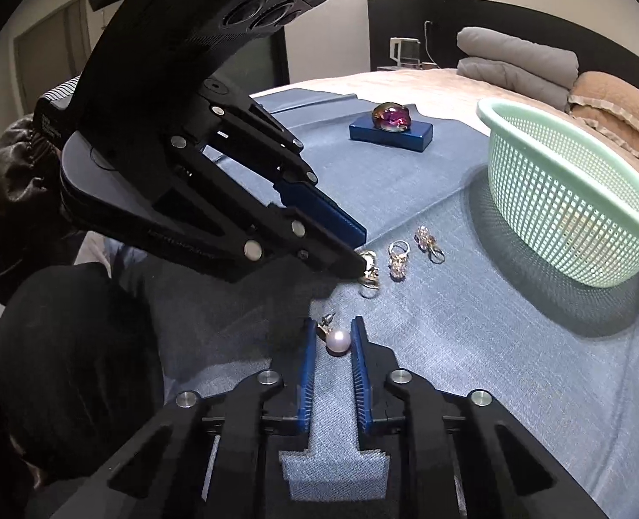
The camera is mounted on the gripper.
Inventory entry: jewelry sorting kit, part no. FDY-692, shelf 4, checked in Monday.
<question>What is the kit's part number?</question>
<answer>The part number is FDY-692.</answer>
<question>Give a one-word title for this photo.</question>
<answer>Jewelry</answer>
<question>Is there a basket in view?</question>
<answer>Yes, there is a basket on the right.</answer>
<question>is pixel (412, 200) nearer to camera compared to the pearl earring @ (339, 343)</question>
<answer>No</answer>
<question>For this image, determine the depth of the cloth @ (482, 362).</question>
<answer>4.0 inches</answer>
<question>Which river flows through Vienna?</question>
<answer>The Danube</answer>
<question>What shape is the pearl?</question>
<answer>The pearl is round.</answer>
